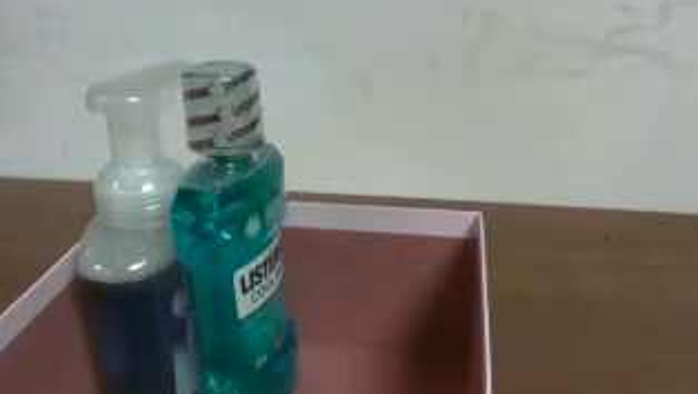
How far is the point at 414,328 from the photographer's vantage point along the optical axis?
0.409 meters

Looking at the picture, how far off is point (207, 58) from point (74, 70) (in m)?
0.119

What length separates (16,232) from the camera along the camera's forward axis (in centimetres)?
58.1

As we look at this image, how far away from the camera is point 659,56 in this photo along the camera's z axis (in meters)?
0.560

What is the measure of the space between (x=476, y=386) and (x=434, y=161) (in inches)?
13.72

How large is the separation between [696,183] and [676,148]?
0.122ft

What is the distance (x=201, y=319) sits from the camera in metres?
0.324

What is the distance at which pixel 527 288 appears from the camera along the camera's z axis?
490mm

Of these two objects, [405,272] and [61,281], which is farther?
[405,272]

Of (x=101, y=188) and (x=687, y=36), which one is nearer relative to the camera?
(x=101, y=188)

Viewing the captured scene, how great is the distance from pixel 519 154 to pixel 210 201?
0.368 meters

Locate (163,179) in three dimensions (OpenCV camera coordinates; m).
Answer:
(-0.080, -0.007, 0.321)

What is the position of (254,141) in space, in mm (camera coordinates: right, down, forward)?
(-40, -23, 320)

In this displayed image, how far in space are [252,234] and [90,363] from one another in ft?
0.371

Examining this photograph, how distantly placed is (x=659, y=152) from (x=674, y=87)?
54 mm

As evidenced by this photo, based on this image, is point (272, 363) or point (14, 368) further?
point (272, 363)

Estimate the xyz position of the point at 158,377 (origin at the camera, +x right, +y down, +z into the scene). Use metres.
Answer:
(-0.089, 0.085, 0.339)

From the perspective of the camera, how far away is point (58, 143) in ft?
2.194

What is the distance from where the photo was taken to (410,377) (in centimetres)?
39.7

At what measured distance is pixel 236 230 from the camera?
1.012 feet

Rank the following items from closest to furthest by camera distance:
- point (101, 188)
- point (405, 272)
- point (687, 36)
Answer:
point (101, 188) < point (405, 272) < point (687, 36)

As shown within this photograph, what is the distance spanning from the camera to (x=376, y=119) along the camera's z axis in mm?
615

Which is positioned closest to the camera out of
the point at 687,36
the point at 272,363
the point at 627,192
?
the point at 272,363
